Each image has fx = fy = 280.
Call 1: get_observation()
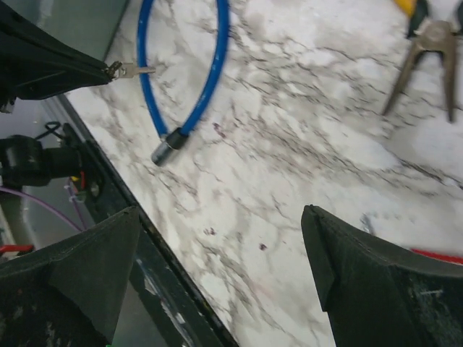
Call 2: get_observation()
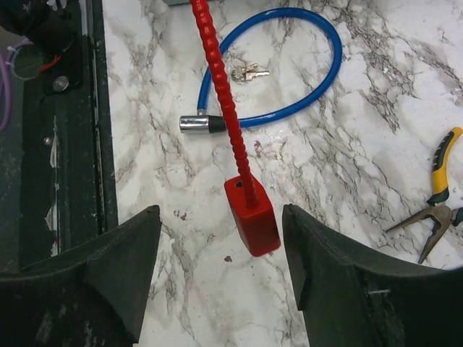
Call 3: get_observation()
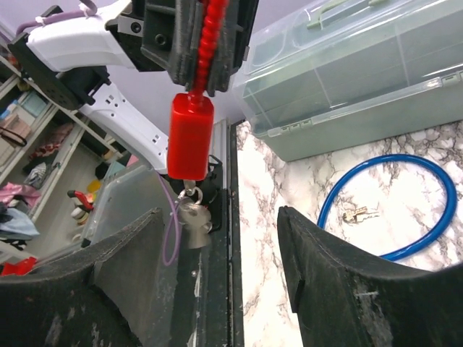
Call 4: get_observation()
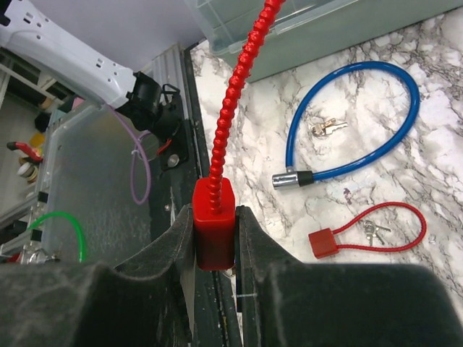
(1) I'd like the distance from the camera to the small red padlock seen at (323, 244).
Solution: 0.373 m
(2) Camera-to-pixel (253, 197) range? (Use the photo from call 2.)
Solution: 0.131 m
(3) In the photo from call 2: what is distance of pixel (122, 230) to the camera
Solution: 0.109 m
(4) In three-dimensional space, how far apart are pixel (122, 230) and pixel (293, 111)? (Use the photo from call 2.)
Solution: 0.312 m
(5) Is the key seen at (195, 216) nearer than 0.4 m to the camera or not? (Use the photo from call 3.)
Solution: No
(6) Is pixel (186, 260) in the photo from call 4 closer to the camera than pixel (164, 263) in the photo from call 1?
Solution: Yes
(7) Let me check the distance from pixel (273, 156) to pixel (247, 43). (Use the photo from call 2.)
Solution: 0.190 m
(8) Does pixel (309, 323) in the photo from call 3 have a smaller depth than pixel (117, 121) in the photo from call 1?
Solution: Yes
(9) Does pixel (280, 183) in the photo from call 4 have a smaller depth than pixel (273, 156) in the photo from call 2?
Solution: No
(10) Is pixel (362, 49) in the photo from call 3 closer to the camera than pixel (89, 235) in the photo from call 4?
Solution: Yes
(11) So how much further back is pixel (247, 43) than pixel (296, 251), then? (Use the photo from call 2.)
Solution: 0.313 m
